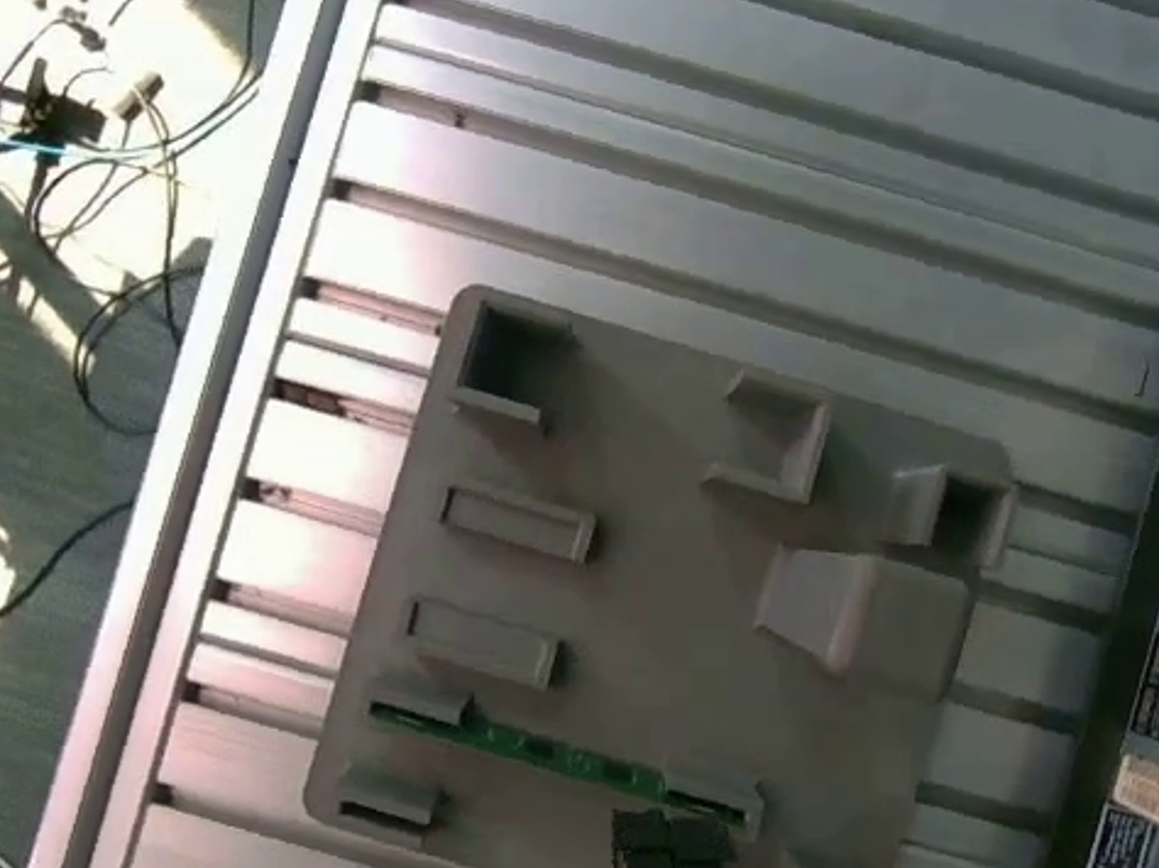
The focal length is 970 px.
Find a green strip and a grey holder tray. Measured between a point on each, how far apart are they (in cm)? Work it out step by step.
Green strip: pixel (482, 734), depth ≈ 34.0 cm
Grey holder tray: pixel (673, 580), depth ≈ 35.7 cm
Gap across the image ≈ 8.6 cm
Depth gap = 35.7 - 34.0 = 1.7 cm
Straight-line distance = sqrt(gap across the image^2 + depth gap^2) = sqrt(8.6^2 + 1.7^2) = 8.8 cm
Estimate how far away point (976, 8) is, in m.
0.370
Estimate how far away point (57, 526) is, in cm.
118.6
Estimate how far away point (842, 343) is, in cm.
37.1
